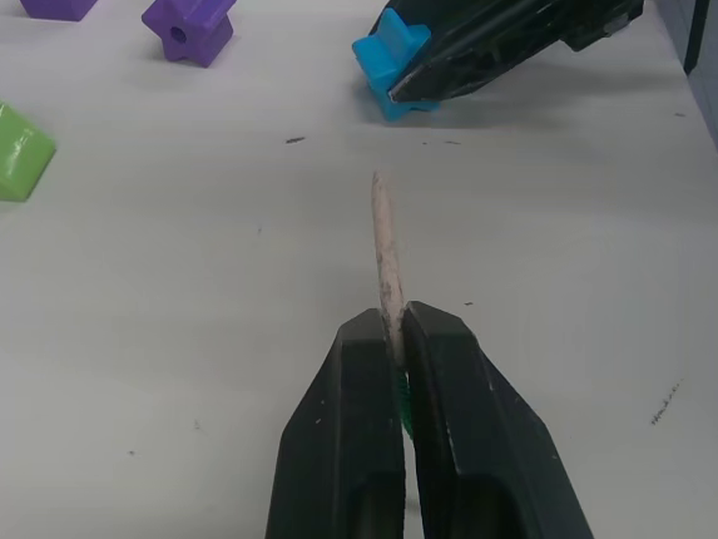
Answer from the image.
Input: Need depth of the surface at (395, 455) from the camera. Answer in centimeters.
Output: 6.0 cm
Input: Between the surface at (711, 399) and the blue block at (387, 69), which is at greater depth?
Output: the blue block at (387, 69)
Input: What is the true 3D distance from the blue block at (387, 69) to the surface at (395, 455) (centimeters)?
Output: 16.1 cm
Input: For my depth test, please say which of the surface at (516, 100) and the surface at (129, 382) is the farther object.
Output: the surface at (516, 100)
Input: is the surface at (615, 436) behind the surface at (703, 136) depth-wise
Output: no
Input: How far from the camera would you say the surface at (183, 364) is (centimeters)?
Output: 14.0 cm
